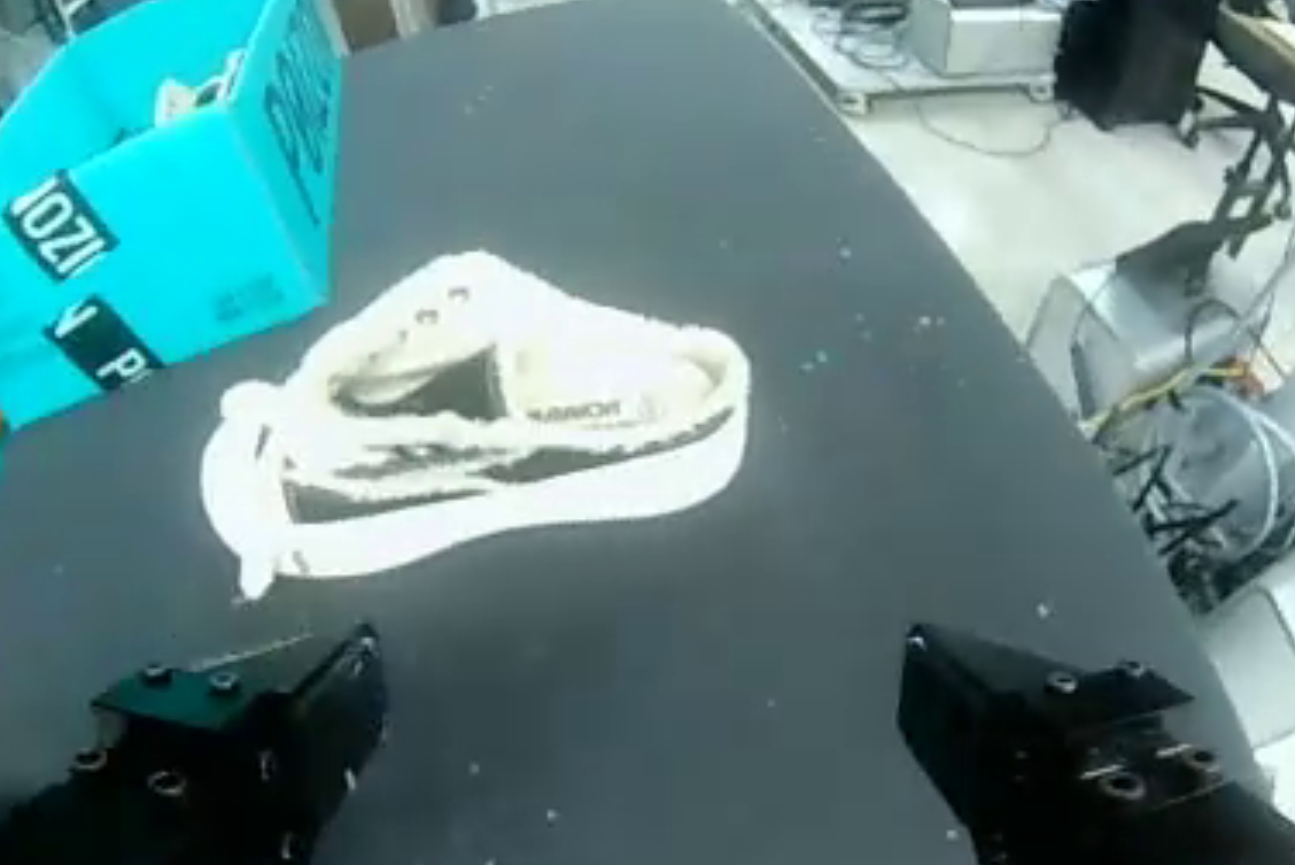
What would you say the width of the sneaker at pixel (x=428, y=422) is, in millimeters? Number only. 123
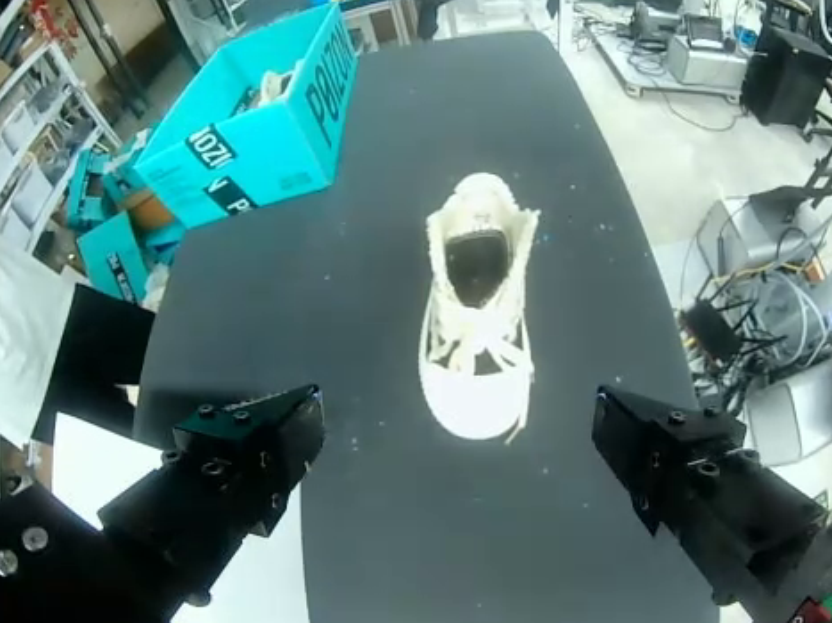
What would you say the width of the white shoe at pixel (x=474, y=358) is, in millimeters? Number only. 75
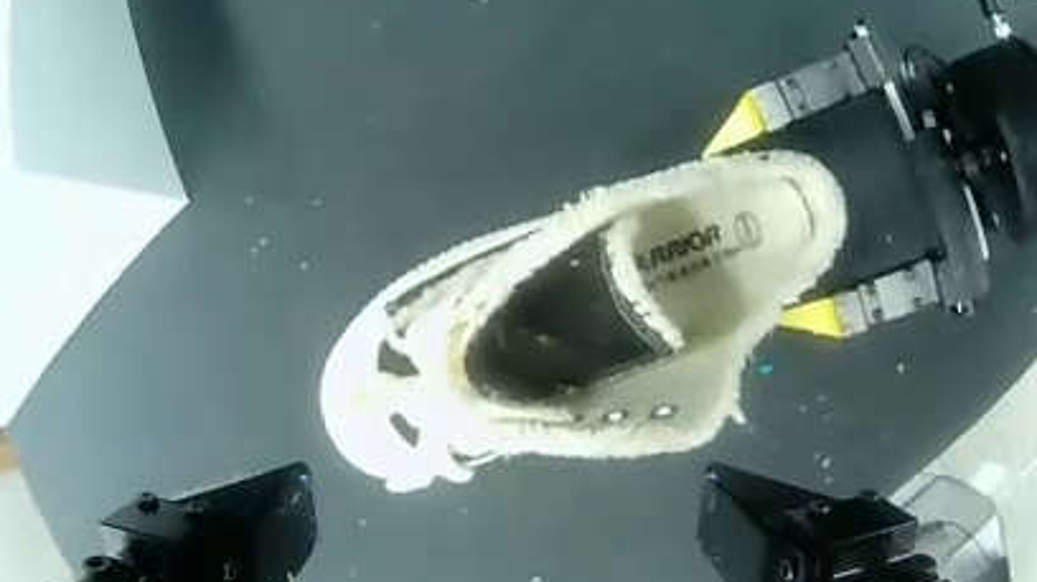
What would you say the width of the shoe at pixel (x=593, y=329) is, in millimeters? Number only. 82
